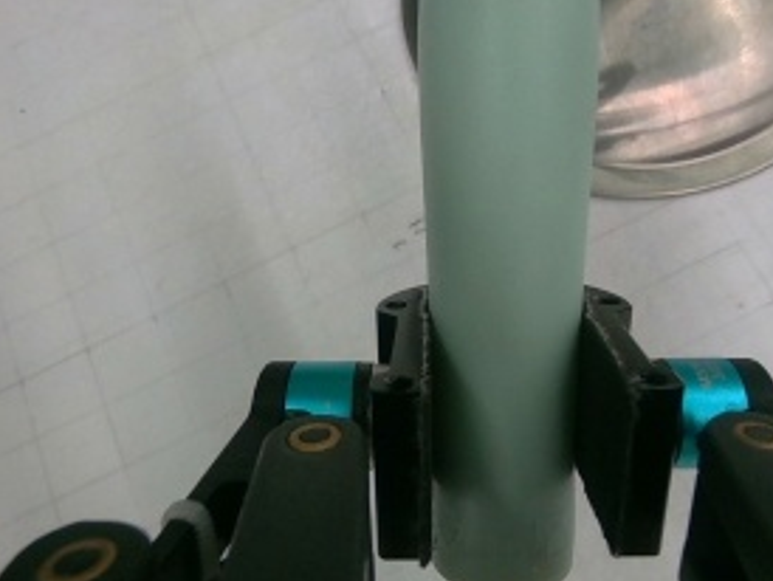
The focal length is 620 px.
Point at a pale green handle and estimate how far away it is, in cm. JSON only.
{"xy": [506, 26], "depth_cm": 7.2}
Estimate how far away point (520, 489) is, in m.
0.092
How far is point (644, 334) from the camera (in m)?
0.171
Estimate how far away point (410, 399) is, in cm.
7.4
